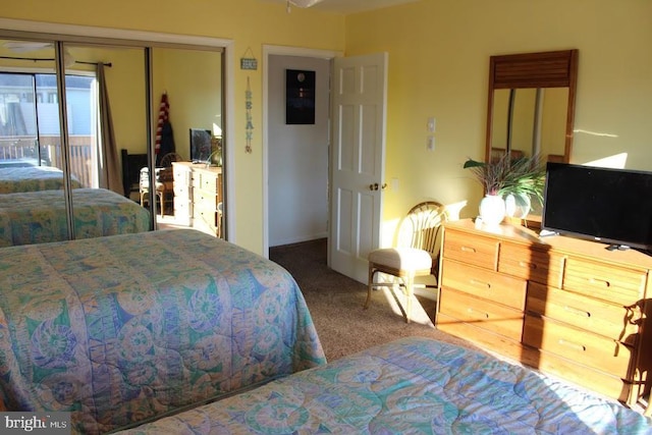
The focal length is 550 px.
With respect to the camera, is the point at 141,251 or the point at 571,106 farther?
the point at 571,106

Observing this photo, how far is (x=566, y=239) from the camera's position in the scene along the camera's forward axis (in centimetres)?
343

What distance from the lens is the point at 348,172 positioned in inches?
204

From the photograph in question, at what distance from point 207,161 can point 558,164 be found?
9.18ft

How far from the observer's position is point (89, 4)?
3953 mm

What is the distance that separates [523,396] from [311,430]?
67cm

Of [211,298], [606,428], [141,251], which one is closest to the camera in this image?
[606,428]

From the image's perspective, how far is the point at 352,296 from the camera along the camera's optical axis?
475 centimetres

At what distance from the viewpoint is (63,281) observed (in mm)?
2463

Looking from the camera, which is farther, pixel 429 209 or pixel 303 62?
pixel 303 62

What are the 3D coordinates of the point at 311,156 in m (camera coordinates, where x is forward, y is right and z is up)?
(6.59, -0.18, 0.74)

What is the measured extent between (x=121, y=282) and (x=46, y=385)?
1.72 feet

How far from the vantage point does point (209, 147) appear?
470cm

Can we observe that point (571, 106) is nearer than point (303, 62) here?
Yes

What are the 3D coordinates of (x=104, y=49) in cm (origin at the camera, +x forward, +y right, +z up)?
(409, -166, 126)

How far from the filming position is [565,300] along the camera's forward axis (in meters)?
3.24

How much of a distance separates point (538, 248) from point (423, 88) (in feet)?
6.10

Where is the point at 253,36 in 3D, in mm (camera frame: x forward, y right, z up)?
(4746, -632, 1573)

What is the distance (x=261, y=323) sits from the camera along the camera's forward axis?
8.77 ft

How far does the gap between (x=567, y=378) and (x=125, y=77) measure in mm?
3730

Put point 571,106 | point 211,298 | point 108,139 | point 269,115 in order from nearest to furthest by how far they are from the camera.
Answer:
point 211,298 → point 571,106 → point 108,139 → point 269,115

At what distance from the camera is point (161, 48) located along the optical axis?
4320 millimetres

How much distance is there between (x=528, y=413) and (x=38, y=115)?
379 centimetres
